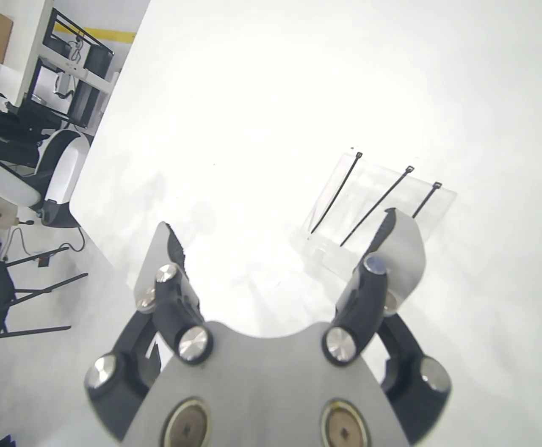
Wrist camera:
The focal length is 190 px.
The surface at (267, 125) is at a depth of 266 millimeters.
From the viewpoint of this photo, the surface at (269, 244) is 250 millimeters away.
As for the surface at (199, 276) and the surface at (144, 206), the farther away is the surface at (144, 206).
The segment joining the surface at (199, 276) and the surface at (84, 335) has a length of 2261 millimeters.
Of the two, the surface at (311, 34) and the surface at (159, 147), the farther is the surface at (159, 147).
